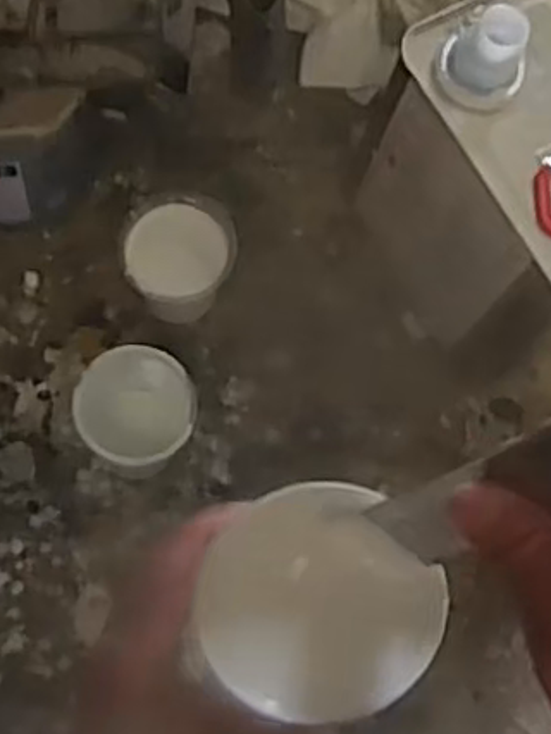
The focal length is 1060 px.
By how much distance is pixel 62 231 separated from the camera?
27.41 inches

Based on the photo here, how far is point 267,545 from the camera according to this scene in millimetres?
410

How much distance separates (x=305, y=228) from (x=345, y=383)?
0.112m

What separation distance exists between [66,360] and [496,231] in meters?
0.275

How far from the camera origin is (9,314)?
0.679m

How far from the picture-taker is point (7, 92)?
1.874 feet

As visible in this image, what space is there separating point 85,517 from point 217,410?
0.109 meters

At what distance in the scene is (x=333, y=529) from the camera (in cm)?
42.0

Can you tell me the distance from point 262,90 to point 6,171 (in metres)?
0.177

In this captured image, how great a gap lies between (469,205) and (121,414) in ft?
0.744

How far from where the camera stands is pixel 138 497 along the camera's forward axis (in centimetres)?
65.6

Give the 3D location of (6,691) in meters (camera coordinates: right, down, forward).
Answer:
(-0.161, 0.194, 0.609)

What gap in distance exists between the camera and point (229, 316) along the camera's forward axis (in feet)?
2.298

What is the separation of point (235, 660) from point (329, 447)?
0.295 metres

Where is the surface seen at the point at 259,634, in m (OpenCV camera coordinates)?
(-0.007, 0.102, 0.400)

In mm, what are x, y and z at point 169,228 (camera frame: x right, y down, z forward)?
(-64, -83, 633)

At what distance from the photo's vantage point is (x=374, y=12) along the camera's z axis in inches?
28.69

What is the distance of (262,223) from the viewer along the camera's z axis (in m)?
0.720
